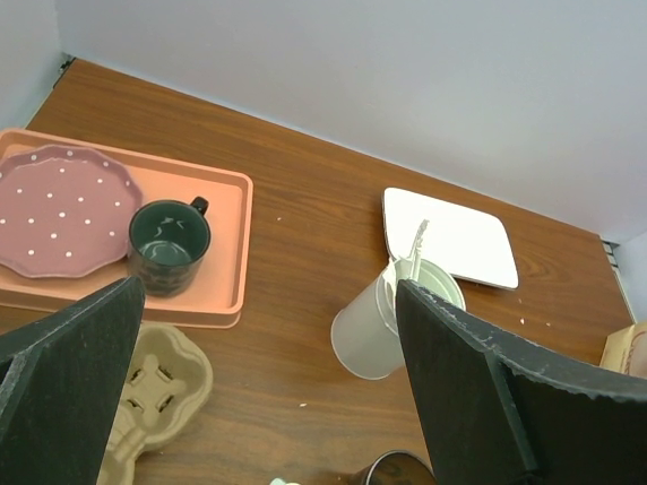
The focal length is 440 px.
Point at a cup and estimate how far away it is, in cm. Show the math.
Location: (170, 235)
Edge pixels: (169, 200), (169, 296)
Size in the image = 296 - 200 = 96 px
Real size: about 11.6 cm
Depth = focal length * real size / size in the image = 440 * 11.6 / 96 = 53.2 cm
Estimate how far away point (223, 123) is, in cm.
76.6
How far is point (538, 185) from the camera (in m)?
0.866
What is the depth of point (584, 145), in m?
0.780
